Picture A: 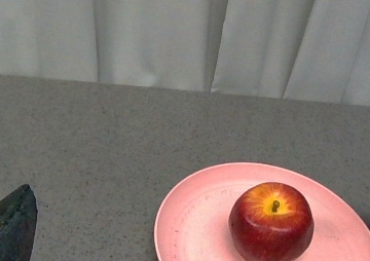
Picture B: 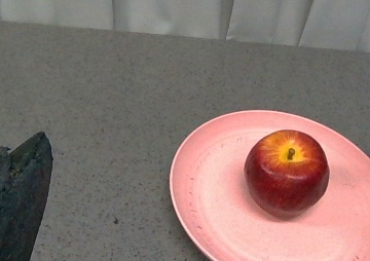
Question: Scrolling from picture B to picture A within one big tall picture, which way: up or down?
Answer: Up.

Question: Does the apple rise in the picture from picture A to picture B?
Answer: Yes.

